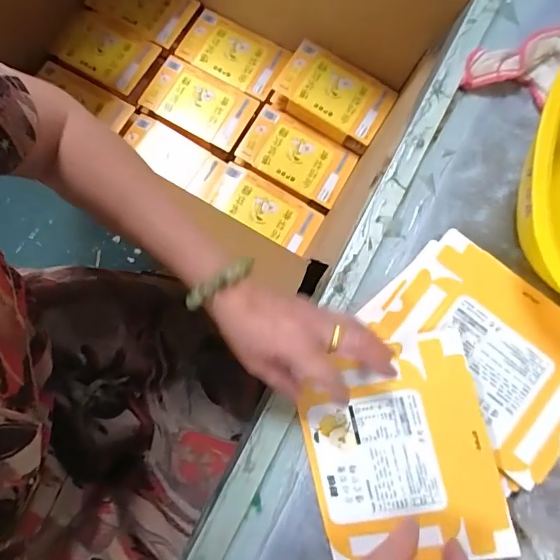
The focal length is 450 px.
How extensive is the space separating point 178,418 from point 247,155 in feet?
1.30

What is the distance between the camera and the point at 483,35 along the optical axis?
462 millimetres

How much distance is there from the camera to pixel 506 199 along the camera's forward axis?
1.461 feet

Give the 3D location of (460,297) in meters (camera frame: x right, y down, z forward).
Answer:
(0.152, 0.013, 0.399)

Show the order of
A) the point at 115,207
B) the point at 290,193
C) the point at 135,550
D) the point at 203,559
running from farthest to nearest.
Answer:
the point at 290,193 > the point at 135,550 > the point at 203,559 > the point at 115,207

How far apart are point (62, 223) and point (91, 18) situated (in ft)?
1.43

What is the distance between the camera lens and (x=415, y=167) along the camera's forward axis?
44.0 centimetres

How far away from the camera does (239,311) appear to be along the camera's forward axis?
1.030ft

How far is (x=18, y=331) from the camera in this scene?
0.817 ft

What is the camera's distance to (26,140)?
263 mm

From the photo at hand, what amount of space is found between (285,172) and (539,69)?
1.115ft

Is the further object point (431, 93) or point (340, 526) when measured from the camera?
point (431, 93)

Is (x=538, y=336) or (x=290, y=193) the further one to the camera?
(x=290, y=193)

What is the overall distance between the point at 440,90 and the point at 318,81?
0.884 ft

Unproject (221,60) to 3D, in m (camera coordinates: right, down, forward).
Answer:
(-0.097, -0.362, 0.705)

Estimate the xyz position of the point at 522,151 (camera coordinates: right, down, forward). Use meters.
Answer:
(0.236, -0.128, 0.457)

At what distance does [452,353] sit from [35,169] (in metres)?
0.35

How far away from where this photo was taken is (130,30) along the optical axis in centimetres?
69.5

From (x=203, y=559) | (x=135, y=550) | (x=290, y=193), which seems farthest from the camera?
(x=290, y=193)

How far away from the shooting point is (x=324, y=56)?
0.68 meters

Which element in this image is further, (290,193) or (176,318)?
(290,193)

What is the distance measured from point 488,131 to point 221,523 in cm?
43.7

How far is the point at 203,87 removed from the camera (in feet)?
2.28
